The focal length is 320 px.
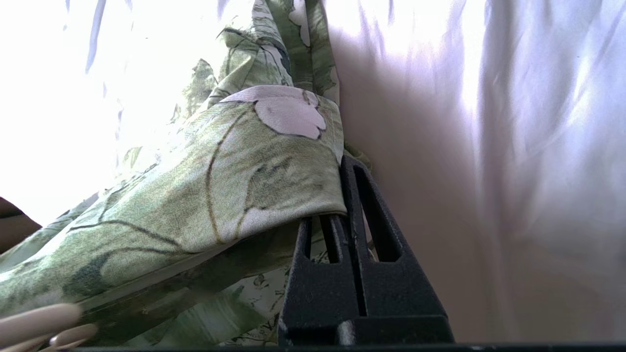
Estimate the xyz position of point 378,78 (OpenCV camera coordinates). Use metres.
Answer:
(0.043, -0.066, 0.209)

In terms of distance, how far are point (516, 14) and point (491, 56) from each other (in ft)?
0.085

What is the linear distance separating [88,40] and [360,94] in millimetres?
356

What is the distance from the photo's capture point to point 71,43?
0.387m

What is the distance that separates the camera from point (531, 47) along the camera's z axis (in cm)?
17.5

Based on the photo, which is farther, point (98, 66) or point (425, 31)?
point (98, 66)

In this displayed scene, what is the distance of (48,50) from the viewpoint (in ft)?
1.336

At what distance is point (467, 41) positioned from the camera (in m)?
0.184

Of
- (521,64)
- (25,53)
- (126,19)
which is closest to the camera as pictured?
(521,64)

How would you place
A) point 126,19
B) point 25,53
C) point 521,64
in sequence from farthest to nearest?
point 25,53 → point 126,19 → point 521,64

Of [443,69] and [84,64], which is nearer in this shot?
[443,69]

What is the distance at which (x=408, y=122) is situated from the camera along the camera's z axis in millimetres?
203

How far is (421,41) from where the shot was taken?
0.643 ft

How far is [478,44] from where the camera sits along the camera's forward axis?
18.1 centimetres

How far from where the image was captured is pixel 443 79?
0.629 feet

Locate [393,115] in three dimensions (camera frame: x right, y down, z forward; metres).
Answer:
(0.053, -0.041, 0.207)

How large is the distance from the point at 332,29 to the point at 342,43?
0.53 inches

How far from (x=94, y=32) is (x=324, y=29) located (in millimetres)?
308

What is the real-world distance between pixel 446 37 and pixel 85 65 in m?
0.411

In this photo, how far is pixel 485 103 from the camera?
18.2cm

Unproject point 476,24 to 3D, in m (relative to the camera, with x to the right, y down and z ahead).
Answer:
(0.095, -0.089, 0.181)

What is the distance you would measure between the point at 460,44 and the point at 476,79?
23 mm

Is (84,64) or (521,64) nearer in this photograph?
(521,64)
